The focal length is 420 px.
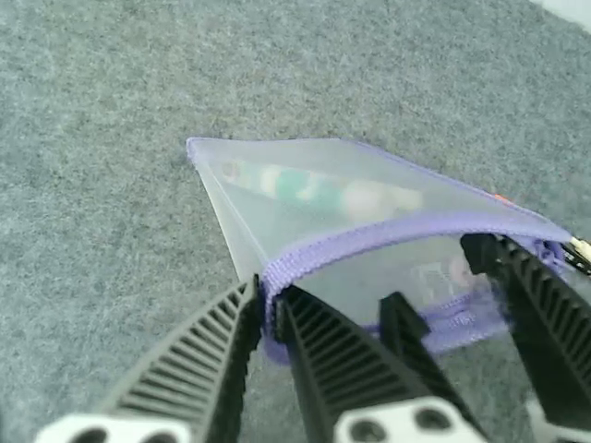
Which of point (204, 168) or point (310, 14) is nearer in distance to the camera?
point (204, 168)

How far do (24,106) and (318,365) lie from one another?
28.7 centimetres

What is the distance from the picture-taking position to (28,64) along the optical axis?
28.8 cm

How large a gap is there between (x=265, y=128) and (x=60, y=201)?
5.94 inches

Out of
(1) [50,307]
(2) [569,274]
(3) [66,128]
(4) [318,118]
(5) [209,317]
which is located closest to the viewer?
(5) [209,317]

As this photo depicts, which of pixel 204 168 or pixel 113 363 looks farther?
pixel 204 168

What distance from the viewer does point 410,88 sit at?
361mm

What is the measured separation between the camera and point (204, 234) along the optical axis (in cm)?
29.2

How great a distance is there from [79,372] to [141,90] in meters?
0.194

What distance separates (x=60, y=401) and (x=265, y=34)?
0.297 m

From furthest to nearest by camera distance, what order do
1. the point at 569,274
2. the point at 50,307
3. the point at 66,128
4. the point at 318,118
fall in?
the point at 569,274
the point at 318,118
the point at 66,128
the point at 50,307

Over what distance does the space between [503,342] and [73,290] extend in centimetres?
31.7

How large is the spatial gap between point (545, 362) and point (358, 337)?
0.051 metres

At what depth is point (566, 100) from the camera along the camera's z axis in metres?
0.402

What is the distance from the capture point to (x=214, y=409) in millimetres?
81

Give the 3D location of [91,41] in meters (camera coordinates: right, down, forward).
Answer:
(-0.146, -0.130, 0.302)

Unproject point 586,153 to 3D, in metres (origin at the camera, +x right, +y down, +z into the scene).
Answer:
(0.277, -0.064, 0.394)

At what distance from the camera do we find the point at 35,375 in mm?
251

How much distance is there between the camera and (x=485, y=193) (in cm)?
34.6

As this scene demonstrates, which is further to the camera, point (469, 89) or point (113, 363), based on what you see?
point (469, 89)

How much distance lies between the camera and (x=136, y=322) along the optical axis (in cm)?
27.0

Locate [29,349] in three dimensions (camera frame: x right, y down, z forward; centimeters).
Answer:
(-16.0, 7.8, 25.3)

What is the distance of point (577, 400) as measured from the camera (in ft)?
0.307
